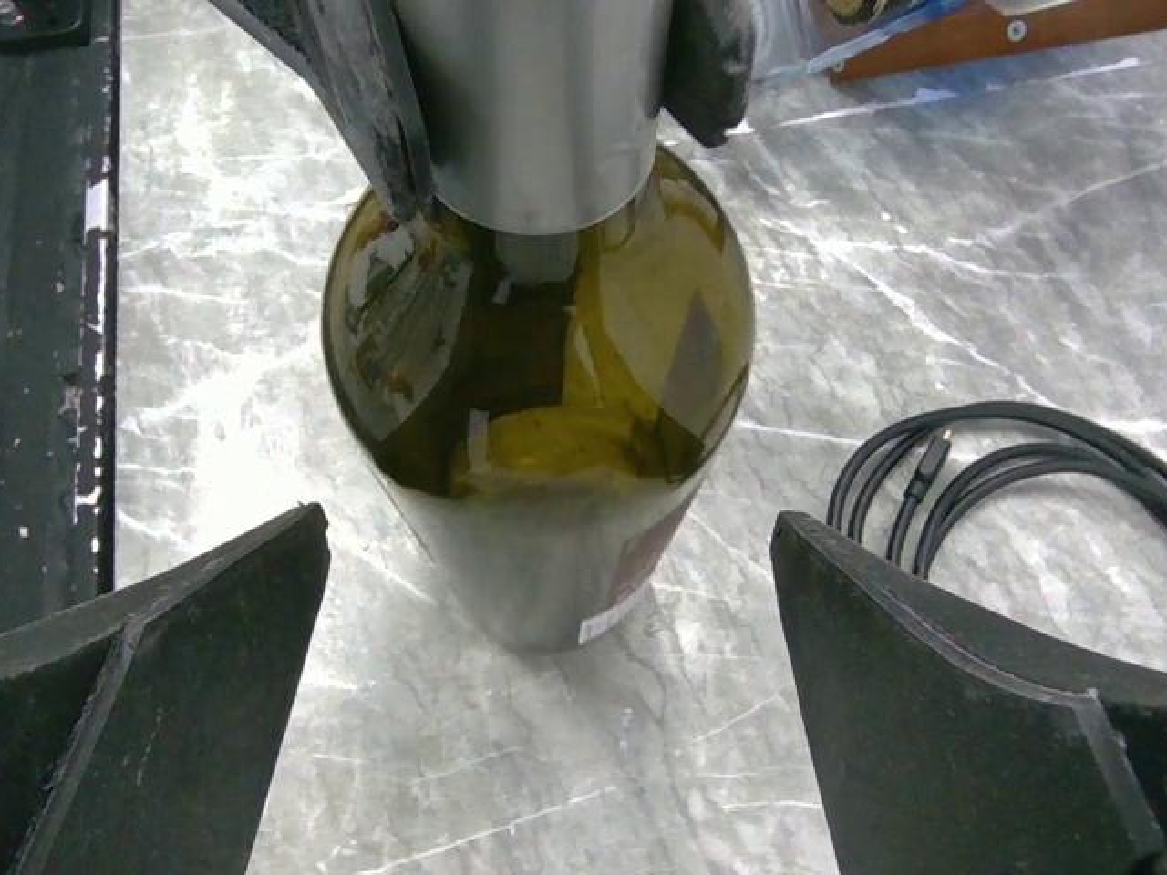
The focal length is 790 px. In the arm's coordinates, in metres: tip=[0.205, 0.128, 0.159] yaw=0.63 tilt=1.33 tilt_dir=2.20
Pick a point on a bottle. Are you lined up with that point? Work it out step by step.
Bottle: pixel (537, 314)
Going straight down, the gripper lands at: (545, 533)
Gap right in the image ≈ -0.001 m
Gap up in the image ≈ 0.019 m
Image right, in the arm's axes = (cos(yaw), sin(yaw)) = (cos(0.63), sin(0.63)) = (0.808, 0.589)
Image up, in the arm's axes = (-sin(yaw), cos(yaw)) = (-0.589, 0.808)
Move = gap right × image right + gap up × image up = -0.001 × (0.808, 0.589) + 0.019 × (-0.589, 0.808) = (-0.012, 0.015) m
Goal = tip + move = (0.205, 0.128) + (-0.012, 0.015) = (0.193, 0.143) m
Length of the move = √((-0.012)² + 0.015²) = 0.019 m
Lined up (within 0.02 m)? 0.019 < 0.02, so yes
